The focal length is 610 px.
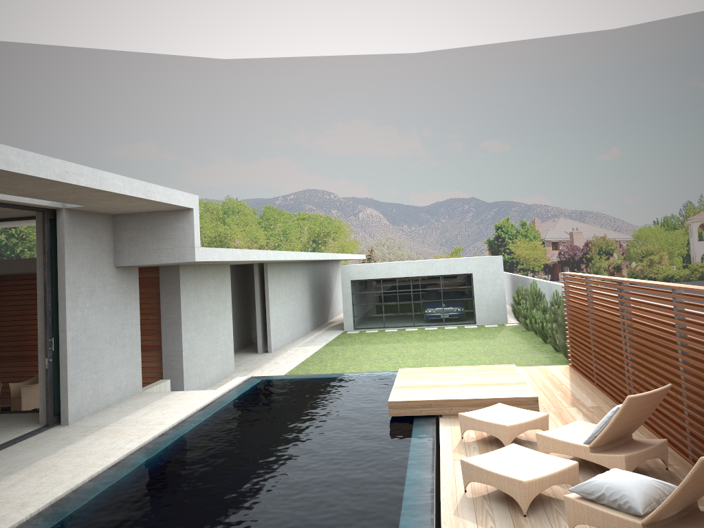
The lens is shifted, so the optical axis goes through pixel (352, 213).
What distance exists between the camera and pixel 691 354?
19.7ft

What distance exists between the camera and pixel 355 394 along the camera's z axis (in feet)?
32.9

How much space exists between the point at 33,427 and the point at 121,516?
14.2 feet

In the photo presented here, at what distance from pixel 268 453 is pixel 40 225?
5156 millimetres

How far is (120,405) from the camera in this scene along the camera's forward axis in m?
10.3

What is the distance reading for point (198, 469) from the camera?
22.1 ft

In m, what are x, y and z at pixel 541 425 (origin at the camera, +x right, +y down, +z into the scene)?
(2.16, 2.42, 6.93)

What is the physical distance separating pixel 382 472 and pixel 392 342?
593 inches

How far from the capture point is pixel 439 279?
2554 centimetres

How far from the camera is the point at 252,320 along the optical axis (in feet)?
75.8

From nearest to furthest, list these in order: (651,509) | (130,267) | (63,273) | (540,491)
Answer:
(651,509) → (540,491) → (63,273) → (130,267)

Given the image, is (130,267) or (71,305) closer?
(71,305)

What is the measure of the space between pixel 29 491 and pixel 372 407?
4.60 metres

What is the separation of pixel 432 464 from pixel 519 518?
1.54m

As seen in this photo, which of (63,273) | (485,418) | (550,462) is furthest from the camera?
(63,273)

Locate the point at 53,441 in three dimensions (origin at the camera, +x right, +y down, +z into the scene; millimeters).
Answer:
(-4029, 3092, 8213)

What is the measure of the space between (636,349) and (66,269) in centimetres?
813

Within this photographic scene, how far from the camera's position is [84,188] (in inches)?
293

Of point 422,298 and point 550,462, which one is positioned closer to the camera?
point 550,462

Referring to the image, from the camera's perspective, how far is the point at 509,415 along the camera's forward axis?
712 centimetres

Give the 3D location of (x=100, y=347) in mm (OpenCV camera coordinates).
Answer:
(-4169, 2232, 10079)

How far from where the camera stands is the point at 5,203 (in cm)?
835

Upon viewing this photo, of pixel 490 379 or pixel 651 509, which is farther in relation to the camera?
pixel 490 379
